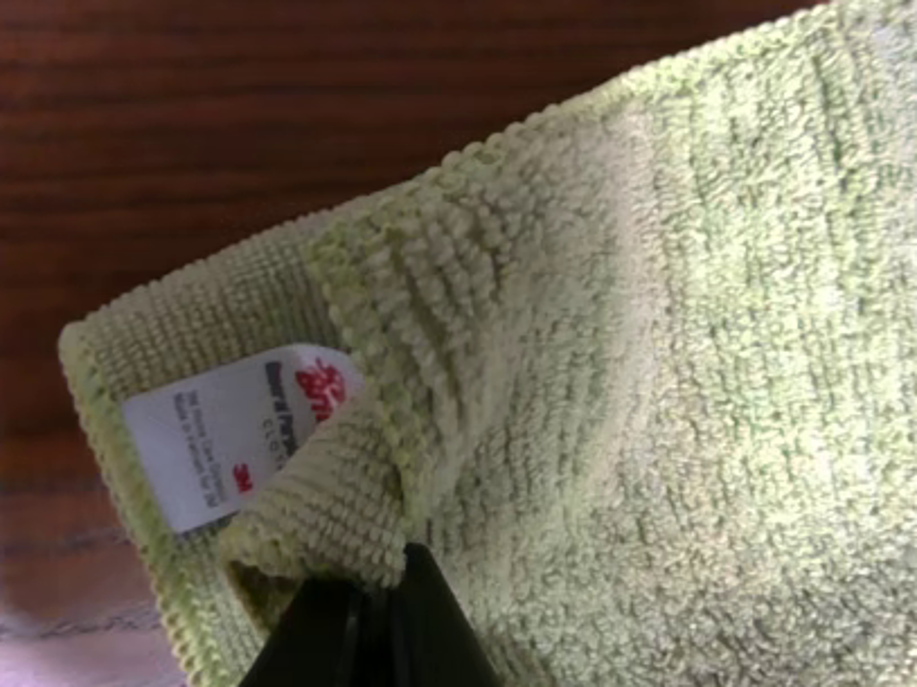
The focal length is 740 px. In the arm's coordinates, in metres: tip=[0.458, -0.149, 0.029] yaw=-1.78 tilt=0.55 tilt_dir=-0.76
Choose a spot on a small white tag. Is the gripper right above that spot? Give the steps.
Small white tag: at (221, 424)
Spot straight below the gripper: (299, 508)
Gap right in the image ≈ -0.017 m
Gap up in the image ≈ 0.020 m
Image right, in the arm's axes = (cos(yaw), sin(yaw)) = (cos(-1.78), sin(-1.78)) = (-0.208, -0.978)
Image up, in the arm's axes = (-sin(yaw), cos(yaw)) = (0.978, -0.208)
Move = gap right × image right + gap up × image up = -0.017 × (-0.208, -0.978) + 0.020 × (0.978, -0.208) = (0.023, 0.012) m
New position = tip + move = (0.458, -0.149) + (0.023, 0.012) = (0.481, -0.137) m
Distance to move = √(0.023² + 0.012²) = 0.026 m
Lined up (within 0.02 m)? 0.026 ≥ 0.02, so no
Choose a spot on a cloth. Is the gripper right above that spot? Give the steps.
Cloth: at (688, 429)
Spot straight below the gripper: (299, 508)
Gap right in the image ≈ 0.057 m
Gap up in the image ≈ 0.016 m
Image right, in the arm's axes = (cos(yaw), sin(yaw)) = (cos(-1.78), sin(-1.78)) = (-0.208, -0.978)
Image up, in the arm's axes = (-sin(yaw), cos(yaw)) = (0.978, -0.208)
Move = gap right × image right + gap up × image up = 0.057 × (-0.208, -0.978) + 0.016 × (0.978, -0.208) = (0.004, -0.059) m
New position = tip + move = (0.458, -0.149) + (0.004, -0.059) = (0.462, -0.208) m
Distance to move = √(0.004² + (-0.059)²) = 0.059 m
Lined up (within 0.02 m)? 0.059 ≥ 0.02, so no
